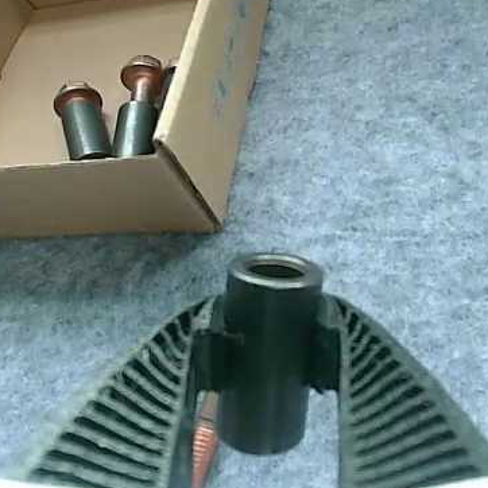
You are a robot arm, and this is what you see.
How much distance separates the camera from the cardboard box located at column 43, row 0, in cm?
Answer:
Around 33.8 cm.
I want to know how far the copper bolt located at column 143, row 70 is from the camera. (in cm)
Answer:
I'd say 26.4 cm.
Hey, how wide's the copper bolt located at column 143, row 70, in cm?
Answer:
My estimate is 1.8 cm.
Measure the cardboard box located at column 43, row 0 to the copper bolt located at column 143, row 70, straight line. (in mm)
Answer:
Just about 117 mm.
